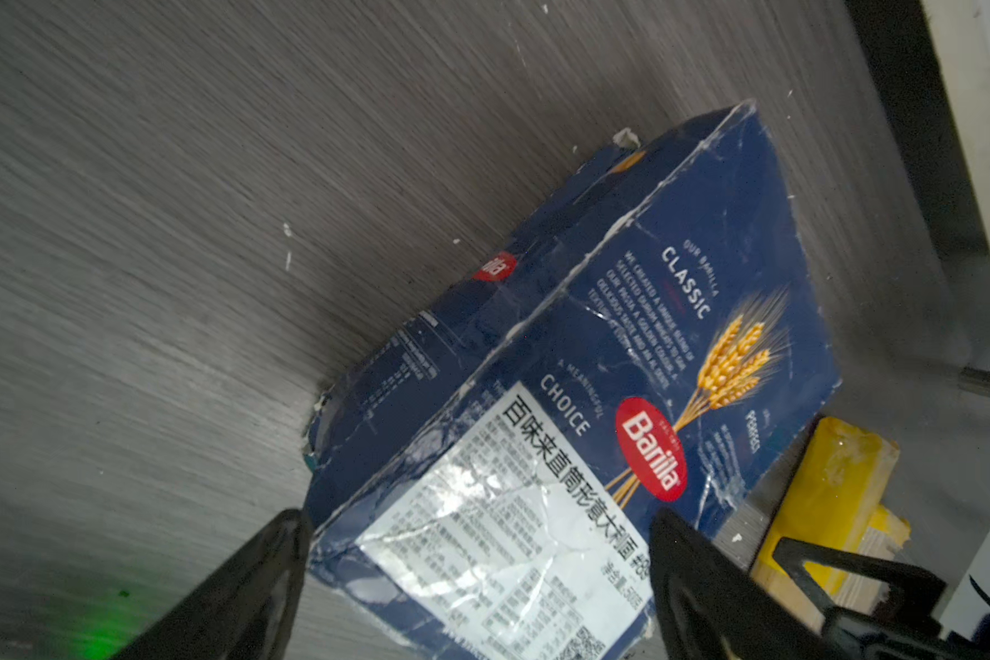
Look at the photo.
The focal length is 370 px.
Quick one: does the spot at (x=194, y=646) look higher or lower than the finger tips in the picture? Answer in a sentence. The spot at (x=194, y=646) is lower in the picture.
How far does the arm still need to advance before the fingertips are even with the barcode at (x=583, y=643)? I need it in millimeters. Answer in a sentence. Moving straight along its axis, the tool tip reaches the level of the barcode at (x=583, y=643) after 5 millimeters.
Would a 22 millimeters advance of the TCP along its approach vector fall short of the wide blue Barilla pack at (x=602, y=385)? yep
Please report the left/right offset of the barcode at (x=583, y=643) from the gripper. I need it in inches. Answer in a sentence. Compared with the fingertips, the barcode at (x=583, y=643) sits off to the side by 1.5 inches right.
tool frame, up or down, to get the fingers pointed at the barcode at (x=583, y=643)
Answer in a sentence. For pointing at the barcode at (x=583, y=643), the required vertical shift in the gripper frame is down.
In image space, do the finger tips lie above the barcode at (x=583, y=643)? Yep.
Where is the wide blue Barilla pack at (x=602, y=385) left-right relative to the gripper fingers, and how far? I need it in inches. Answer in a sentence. In the left-right direction, the wide blue Barilla pack at (x=602, y=385) is displaced from the claw by 1.6 inches right.
